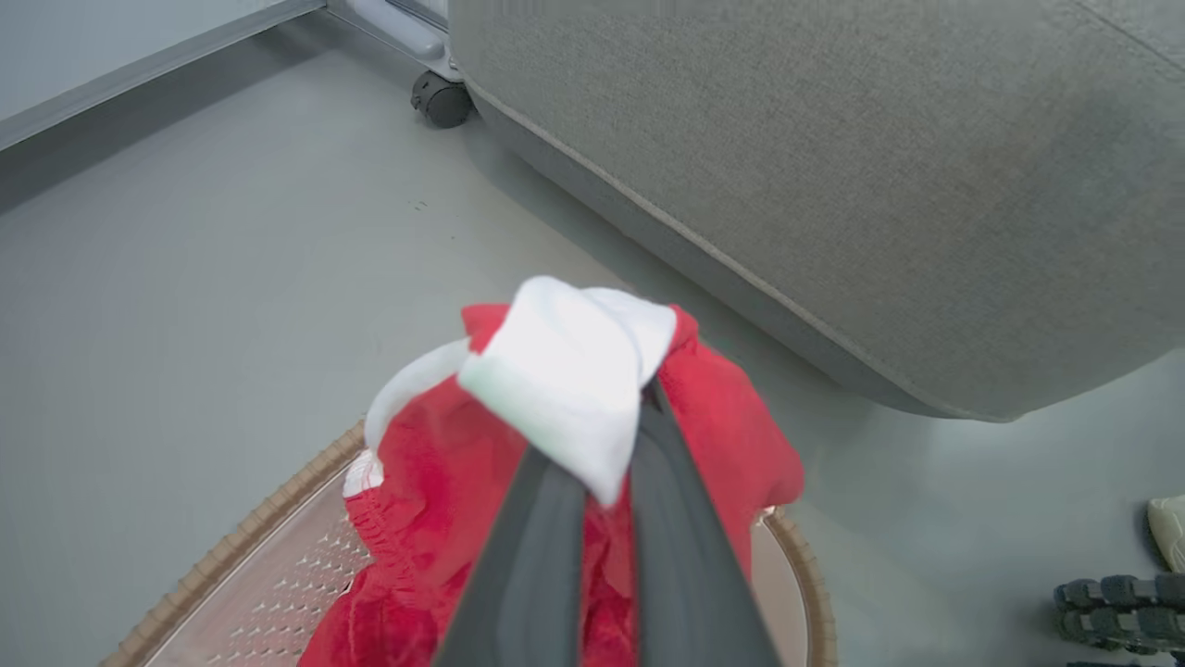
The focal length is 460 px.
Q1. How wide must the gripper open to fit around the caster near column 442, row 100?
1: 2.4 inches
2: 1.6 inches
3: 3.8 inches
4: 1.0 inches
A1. 1

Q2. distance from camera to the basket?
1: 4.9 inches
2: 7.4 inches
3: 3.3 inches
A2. 2

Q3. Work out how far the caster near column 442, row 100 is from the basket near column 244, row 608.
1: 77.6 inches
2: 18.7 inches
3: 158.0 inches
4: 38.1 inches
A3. 2

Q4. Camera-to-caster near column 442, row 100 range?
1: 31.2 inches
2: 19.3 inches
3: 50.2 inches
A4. 2

